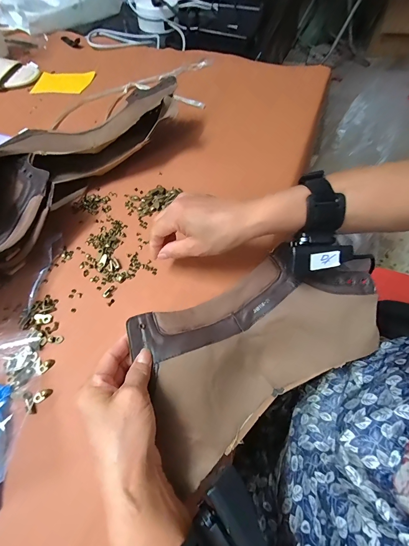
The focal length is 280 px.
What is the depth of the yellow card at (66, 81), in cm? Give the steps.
Edges: (35, 83), (91, 82)
Real size ≈ 12.6 cm
Size in pixels = sqrt((91 - 35)^2 + (83 - 82)^2) = 56 px
Depth = focal length * real size / size in pixels = 280 * 12.6 / 56 = 63.0 cm
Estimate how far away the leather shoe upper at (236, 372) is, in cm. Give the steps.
Edges: (153, 407), (378, 298)
Real size ≈ 27.3 cm
Size in pixels = sqrt((378 - 153)^2 + (407 - 298)^2) = 250 px
Depth = focal length * real size / size in pixels = 280 * 27.3 / 250 = 30.6 cm
